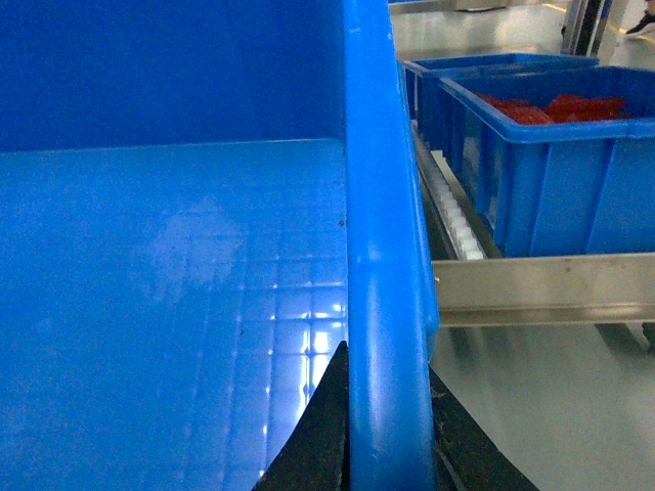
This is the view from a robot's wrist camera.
**Tell me the distance from the viewpoint to pixel (144, 402). Round it.**
~0.23 metres

**Determine the distance from pixel (324, 202) to pixel (144, 402). Round it.**
~0.17 metres

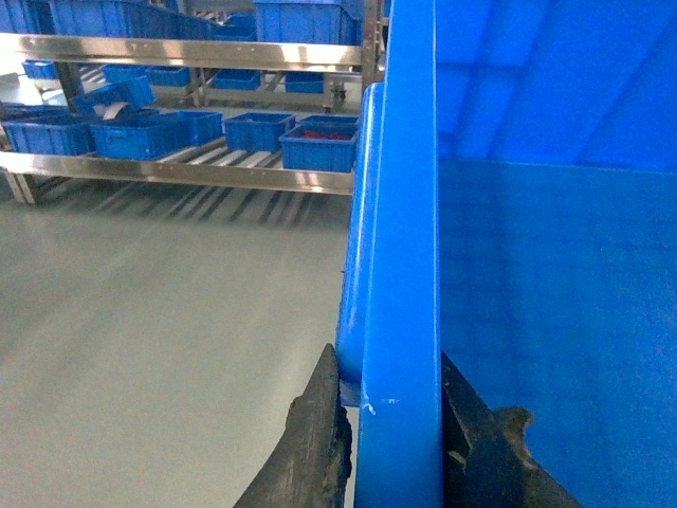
**Tell me the distance from the viewpoint to pixel (473, 380). Round it.**
~0.23 metres

**Determine the distance from pixel (501, 311) to pixel (572, 385). Round it.**
~0.05 metres

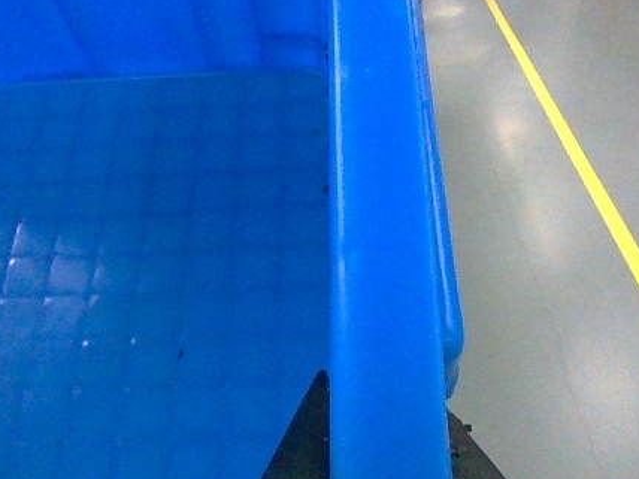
**Tell me the distance from the viewpoint to the box @ (42, 321). Round it.**
~0.26 metres

**Determine the distance from pixel (78, 30) to the box @ (42, 321). Round it.**
~0.14 metres

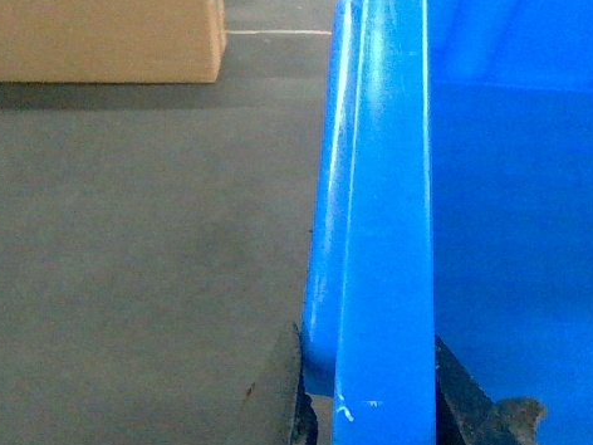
**Tell me the distance from the viewpoint to pixel (524, 38). Round it.**
~0.26 metres

**Determine the distance from pixel (58, 155) to pixel (400, 21). Round it.**
~0.73 metres

